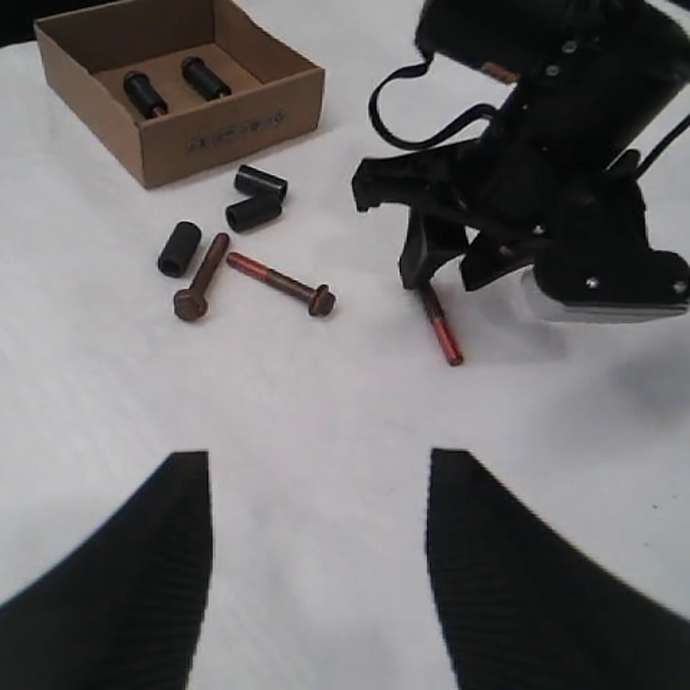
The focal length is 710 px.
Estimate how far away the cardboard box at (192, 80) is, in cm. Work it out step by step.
Actual size ≈ 16.9 cm
Edge pixels: (71, 110), (303, 54)
Apparent size = √((303 - 71)² + (110 - 54)²) = 239 px
Distance from the camera = focal length × actual size / apparent size = 710 × 16.9 / 239 = 50.2 cm
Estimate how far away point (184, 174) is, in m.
0.480
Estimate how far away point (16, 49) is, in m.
0.562
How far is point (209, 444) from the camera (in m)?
0.356
